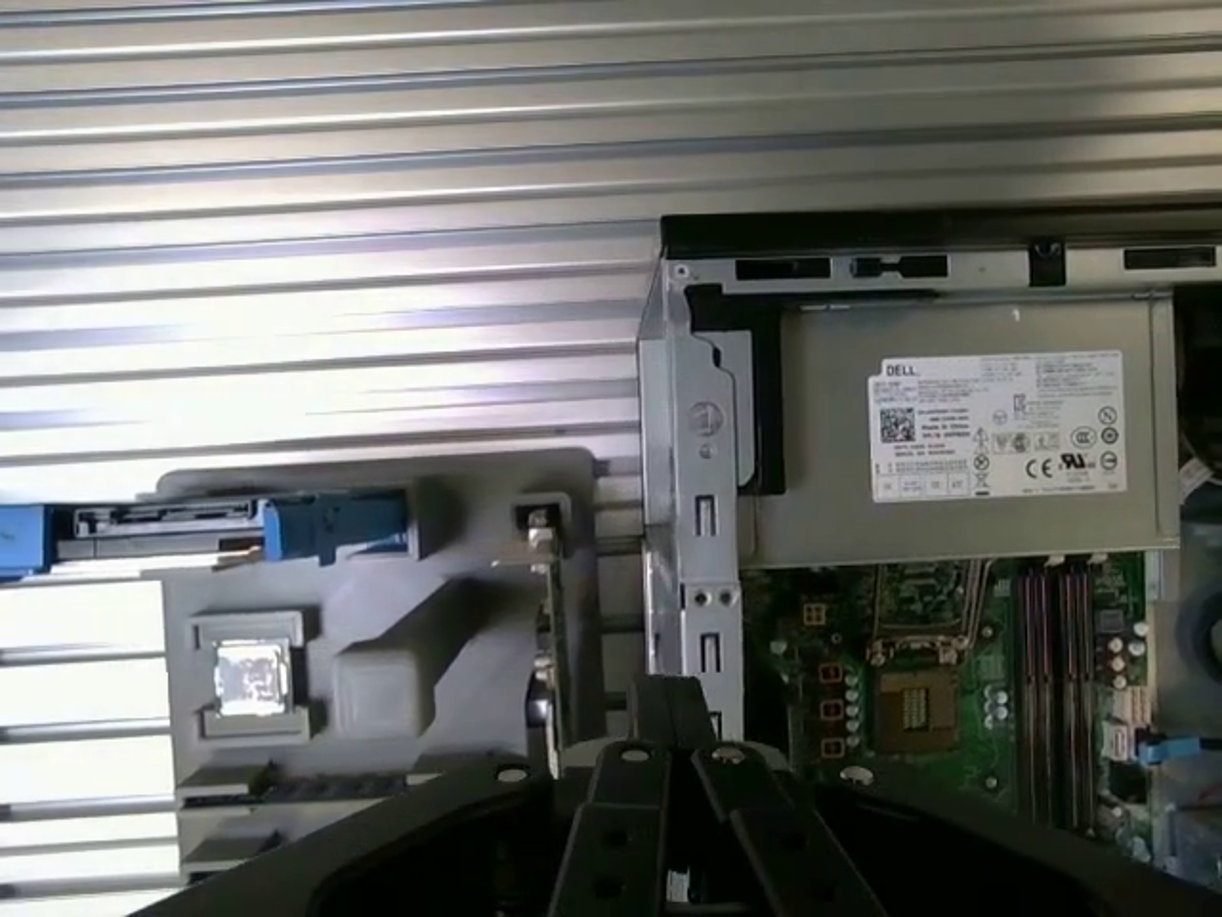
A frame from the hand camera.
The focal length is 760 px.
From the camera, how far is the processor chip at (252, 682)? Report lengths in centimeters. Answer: 36.0 centimeters
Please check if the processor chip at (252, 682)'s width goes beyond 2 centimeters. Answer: Yes
